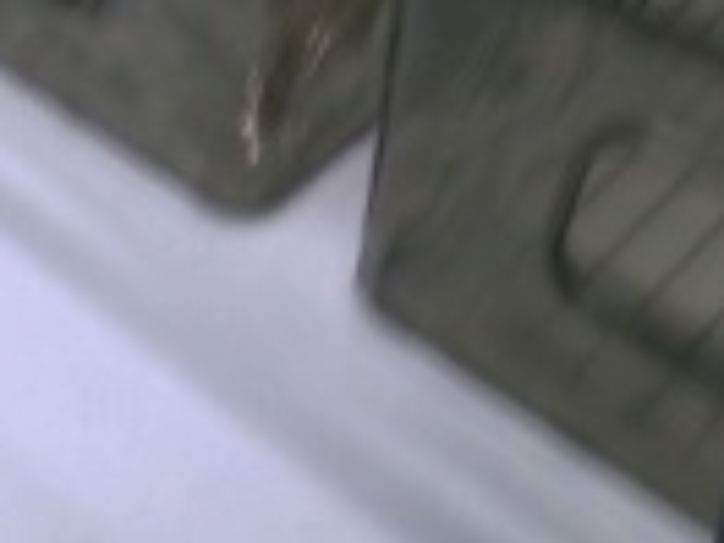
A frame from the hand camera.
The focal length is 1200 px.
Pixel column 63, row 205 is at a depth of 216 millimetres.
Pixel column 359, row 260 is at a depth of 204 millimetres.
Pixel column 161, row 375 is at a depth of 193 millimetres.
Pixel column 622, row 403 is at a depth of 178 millimetres.
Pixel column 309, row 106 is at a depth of 211 millimetres.
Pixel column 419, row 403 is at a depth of 195 millimetres.
